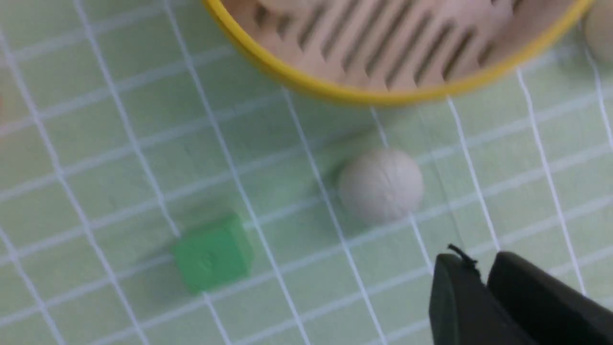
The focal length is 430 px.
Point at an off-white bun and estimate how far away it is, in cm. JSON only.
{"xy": [381, 181], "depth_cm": 24.5}
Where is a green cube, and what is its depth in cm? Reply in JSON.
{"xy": [213, 252], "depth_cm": 24.5}
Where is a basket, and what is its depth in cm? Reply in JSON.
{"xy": [381, 53], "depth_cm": 25.0}
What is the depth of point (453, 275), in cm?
10.1
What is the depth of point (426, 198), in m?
0.285
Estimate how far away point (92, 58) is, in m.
0.259
